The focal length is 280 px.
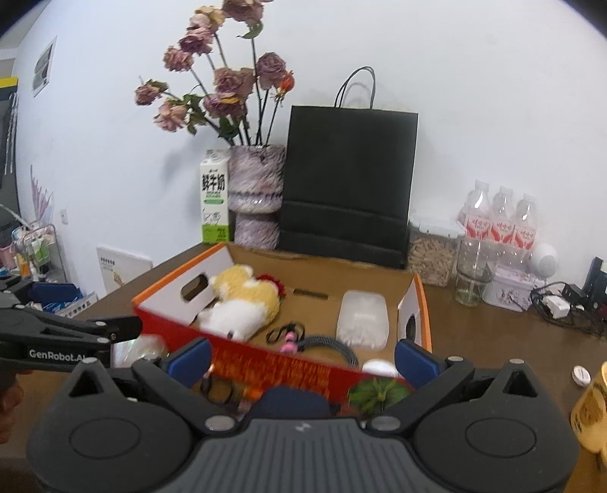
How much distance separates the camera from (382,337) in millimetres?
340

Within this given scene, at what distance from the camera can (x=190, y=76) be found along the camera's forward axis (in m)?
0.64

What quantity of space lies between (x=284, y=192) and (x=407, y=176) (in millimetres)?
250

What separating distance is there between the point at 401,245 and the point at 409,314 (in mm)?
196

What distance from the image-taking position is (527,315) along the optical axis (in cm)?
44.1

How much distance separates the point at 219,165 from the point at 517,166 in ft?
2.28

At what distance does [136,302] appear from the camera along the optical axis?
0.29 metres

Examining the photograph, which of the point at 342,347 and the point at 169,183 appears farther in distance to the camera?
the point at 169,183

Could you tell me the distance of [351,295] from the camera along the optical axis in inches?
15.83

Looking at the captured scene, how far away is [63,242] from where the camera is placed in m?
1.24

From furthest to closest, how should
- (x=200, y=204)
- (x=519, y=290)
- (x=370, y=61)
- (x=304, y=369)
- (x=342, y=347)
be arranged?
(x=200, y=204) → (x=370, y=61) → (x=519, y=290) → (x=342, y=347) → (x=304, y=369)

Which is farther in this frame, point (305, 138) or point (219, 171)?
point (219, 171)

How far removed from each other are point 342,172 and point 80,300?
4.881 feet

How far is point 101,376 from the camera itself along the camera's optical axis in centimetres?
6.4

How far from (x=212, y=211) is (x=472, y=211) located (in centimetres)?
59.8

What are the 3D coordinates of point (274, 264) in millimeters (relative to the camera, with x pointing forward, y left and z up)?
(481, 52, 17)

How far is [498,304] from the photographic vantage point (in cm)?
47.1

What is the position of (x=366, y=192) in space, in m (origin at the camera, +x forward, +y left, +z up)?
(0.513, -0.117, 0.156)

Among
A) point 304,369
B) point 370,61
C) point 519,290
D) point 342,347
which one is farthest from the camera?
point 370,61

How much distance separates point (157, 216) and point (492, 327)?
1.00 metres

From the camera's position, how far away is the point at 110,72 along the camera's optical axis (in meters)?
0.71

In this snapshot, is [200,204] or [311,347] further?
[200,204]

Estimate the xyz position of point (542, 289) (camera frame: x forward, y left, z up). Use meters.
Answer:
(0.479, -0.548, -0.036)
